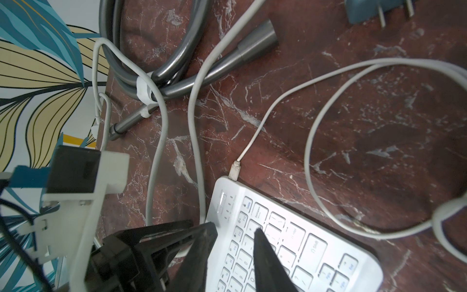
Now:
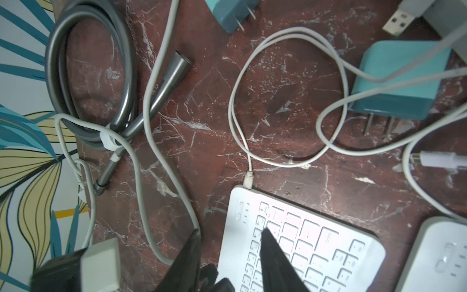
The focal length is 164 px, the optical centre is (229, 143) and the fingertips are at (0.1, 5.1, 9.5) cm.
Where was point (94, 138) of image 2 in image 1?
[128, 80]
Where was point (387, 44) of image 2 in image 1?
out of view
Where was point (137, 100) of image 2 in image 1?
[191, 60]
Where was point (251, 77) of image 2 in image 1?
[353, 92]
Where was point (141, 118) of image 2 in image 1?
[191, 82]
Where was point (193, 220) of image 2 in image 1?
[201, 217]
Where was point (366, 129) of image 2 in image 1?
out of view
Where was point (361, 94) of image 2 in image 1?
out of view
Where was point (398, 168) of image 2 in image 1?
out of view
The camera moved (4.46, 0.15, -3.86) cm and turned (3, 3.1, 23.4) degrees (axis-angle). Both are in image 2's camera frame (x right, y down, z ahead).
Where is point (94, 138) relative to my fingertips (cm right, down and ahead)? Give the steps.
In image 1: (128, 80)
Lens distortion: small
With the camera's turn undone = (128, 80) rotated by (-3, -3.1, -23.4) degrees = (101, 135)
Parallax in x = 101 - 94 = 7 px, too small to triangulate
Depth: about 25.0 cm
Right of the camera = (x - centre x) * depth / focal length = (94 - 229) * 25.0 / 164 = -20.6 cm
Down from the camera = (y - centre y) * depth / focal length = (138 - 143) * 25.0 / 164 = -0.8 cm
Offset = (right, down, depth) - fingertips = (-20.6, -0.8, 25.0) - (0.1, 5.1, 9.5) = (-20.7, -5.9, 15.5) cm
Between the fingers? no
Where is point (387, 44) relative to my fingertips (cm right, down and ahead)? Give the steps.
In image 1: out of view, so can't triangulate
Depth: about 11.0 cm
Right of the camera: about 10.6 cm
Down from the camera: about -6.2 cm
Offset = (right, down, depth) - fingertips = (10.6, -6.2, 11.0) - (0.1, 5.1, 9.5) = (10.5, -11.3, 1.5) cm
Between the fingers? no
